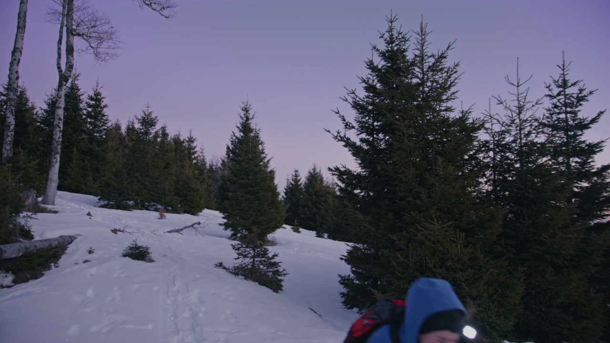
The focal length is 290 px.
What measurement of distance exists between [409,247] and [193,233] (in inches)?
556

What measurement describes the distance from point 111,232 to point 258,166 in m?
6.48

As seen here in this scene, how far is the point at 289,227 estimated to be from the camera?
953 inches

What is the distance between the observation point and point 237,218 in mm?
13914

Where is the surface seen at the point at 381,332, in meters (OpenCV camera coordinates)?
(0.46, 0.97, 1.77)

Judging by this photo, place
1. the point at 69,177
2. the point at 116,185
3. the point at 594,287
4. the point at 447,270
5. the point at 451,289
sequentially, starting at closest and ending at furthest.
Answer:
the point at 451,289 → the point at 447,270 → the point at 594,287 → the point at 116,185 → the point at 69,177

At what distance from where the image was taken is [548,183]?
23.4 feet

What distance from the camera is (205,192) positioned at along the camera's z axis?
37.4 metres

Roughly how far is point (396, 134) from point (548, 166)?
401cm

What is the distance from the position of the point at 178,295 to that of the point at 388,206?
17.7ft

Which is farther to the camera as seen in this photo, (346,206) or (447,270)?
(346,206)

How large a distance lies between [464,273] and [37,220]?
12.1 meters

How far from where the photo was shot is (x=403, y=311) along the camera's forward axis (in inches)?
73.3

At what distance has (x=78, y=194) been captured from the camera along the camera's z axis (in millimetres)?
21406

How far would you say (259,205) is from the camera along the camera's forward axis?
1383cm

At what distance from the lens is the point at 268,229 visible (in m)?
14.5

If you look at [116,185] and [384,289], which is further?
[116,185]

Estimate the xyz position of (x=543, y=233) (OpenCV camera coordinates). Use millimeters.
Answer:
(5658, 1464, 6949)

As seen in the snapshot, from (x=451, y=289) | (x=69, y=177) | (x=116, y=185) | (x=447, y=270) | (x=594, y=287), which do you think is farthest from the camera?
(x=69, y=177)

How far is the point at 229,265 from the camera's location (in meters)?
10.8

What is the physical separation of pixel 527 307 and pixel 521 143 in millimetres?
4374

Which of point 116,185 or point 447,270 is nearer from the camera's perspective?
point 447,270

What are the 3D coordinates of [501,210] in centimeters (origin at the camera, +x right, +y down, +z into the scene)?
(432, 86, 643)
